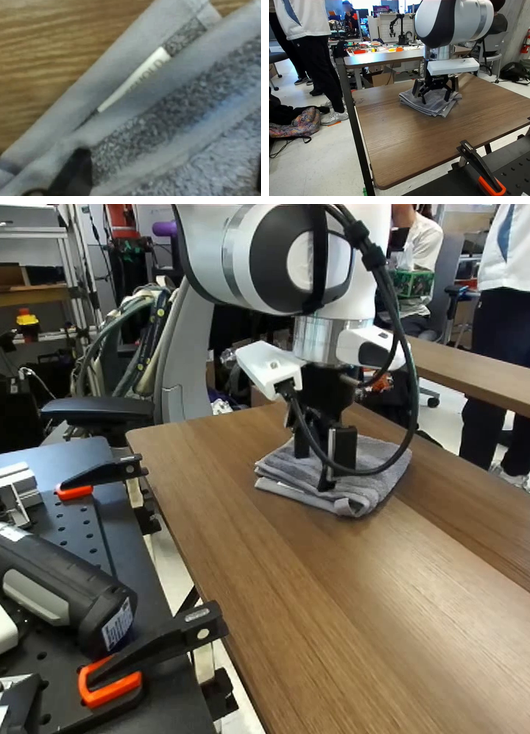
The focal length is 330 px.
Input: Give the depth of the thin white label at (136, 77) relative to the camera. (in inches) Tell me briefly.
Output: The camera is 6.1 in from the thin white label at (136, 77).
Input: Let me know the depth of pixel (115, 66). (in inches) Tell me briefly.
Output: Estimated at 6.0 in.
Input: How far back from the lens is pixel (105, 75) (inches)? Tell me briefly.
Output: It's roughly 6.1 in from the lens.
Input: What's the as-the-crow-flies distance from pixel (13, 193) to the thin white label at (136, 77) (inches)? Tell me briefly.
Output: It's about 3.2 in.
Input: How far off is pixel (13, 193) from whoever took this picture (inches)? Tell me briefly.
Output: The depth is 6.1 in.
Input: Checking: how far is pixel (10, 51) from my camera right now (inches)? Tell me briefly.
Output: Roughly 6.2 in from the viewpoint.
